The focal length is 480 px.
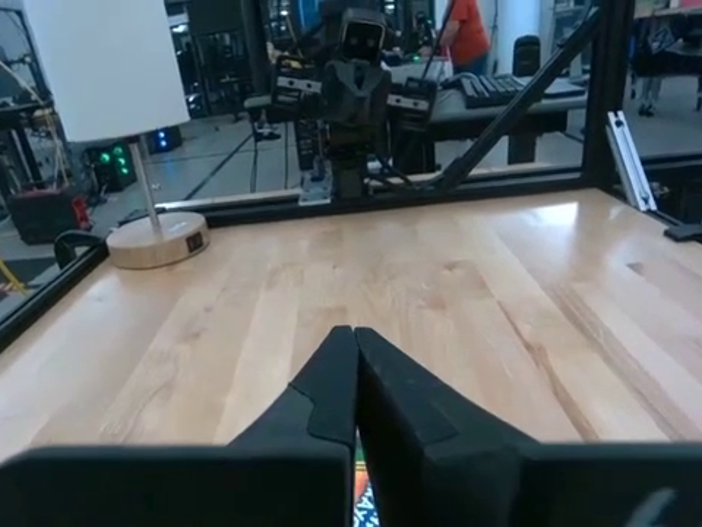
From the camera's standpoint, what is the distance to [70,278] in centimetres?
57.5

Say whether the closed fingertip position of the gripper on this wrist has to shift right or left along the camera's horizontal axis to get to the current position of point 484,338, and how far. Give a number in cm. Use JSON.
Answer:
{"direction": "right", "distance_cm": 10.8}

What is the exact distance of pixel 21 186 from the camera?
355.1cm

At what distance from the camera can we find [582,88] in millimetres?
1034

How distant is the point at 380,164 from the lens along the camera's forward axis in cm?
74.4

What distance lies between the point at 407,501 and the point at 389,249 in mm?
523

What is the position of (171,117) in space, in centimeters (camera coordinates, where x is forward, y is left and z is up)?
(57.4, 22.3, 18.1)

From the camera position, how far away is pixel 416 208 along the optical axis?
28.16 inches

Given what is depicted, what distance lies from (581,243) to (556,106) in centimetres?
60.0

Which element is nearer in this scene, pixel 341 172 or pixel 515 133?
pixel 341 172

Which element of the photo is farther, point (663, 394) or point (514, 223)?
point (514, 223)

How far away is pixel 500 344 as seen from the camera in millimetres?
388

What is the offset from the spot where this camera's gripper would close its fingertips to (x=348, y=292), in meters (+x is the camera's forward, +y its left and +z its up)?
(0.385, 0.004, -0.010)

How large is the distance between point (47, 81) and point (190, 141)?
505.6 centimetres

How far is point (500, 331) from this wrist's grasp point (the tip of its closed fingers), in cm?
32.2

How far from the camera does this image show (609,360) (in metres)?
0.358

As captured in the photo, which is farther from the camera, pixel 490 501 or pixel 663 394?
pixel 663 394

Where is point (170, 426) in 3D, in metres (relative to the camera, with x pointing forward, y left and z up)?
(0.331, 0.131, -0.118)

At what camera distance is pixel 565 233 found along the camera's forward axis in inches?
22.85

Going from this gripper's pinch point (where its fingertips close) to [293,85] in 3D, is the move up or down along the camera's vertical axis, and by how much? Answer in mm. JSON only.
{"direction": "up", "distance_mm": 217}

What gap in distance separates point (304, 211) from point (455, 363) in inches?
16.45

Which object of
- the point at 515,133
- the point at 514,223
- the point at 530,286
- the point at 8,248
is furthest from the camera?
the point at 8,248

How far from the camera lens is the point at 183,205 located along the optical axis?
0.818 meters

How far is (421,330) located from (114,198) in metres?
4.341

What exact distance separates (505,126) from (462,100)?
0.524 m

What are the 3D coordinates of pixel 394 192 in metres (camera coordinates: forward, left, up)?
(0.733, -0.064, 0.108)

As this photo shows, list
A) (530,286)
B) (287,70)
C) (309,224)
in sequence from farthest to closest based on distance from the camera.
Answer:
(309,224), (287,70), (530,286)
